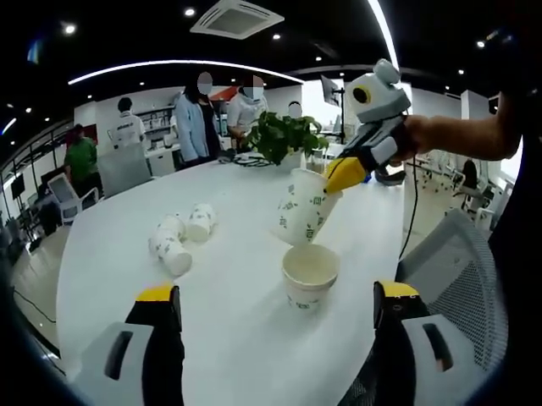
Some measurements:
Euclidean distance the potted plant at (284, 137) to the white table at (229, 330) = 71.5 cm
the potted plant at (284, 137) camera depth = 73.7 cm
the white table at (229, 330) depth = 20.8 cm
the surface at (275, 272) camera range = 31.8 cm
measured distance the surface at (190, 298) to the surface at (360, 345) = 28.4 cm
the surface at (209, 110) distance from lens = 142.6 cm
